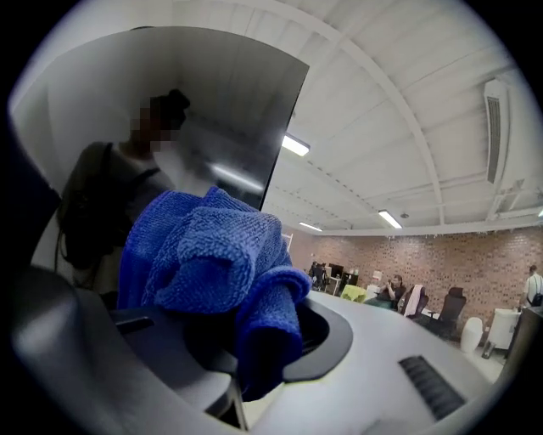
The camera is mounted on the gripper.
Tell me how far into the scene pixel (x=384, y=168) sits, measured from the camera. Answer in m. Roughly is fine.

About 1.6 metres.

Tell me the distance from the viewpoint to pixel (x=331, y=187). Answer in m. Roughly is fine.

About 2.7 metres.

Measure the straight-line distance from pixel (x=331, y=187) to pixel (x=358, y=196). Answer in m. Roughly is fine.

About 0.8 metres.

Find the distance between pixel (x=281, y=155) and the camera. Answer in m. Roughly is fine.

About 2.3 metres.

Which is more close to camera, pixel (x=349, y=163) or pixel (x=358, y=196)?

Pixel (x=349, y=163).

